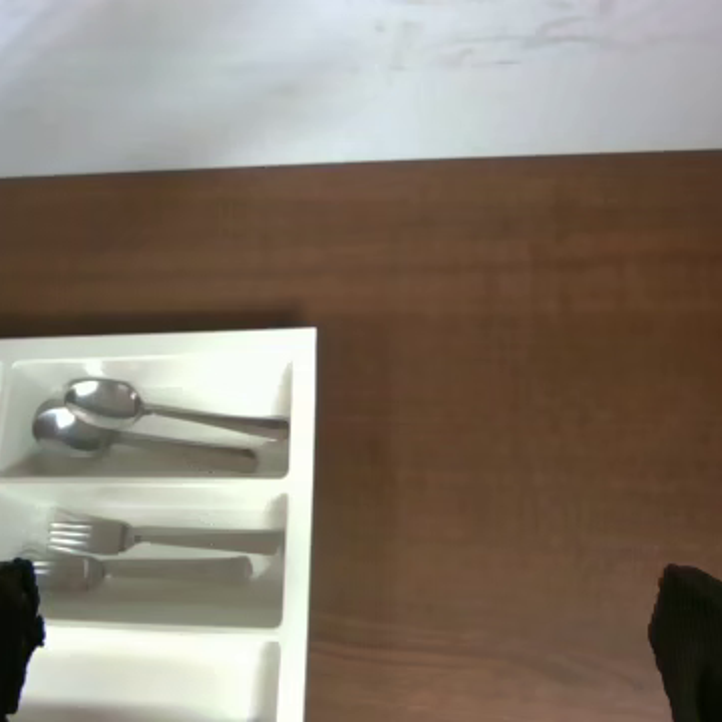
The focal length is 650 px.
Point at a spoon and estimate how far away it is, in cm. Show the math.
Pixel: (69, 438)
Edges: (33, 421), (239, 473)
Apparent size = sqrt((239 - 33)^2 + (473 - 421)^2) = 212 px
Actual size: about 17.9 cm
Depth = focal length * actual size / apparent size = 650 * 17.9 / 212 = 54.9 cm
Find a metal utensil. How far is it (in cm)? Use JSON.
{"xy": [83, 534], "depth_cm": 51.8}
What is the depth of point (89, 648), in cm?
49.9
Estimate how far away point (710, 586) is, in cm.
8.2
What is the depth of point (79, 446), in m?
0.53
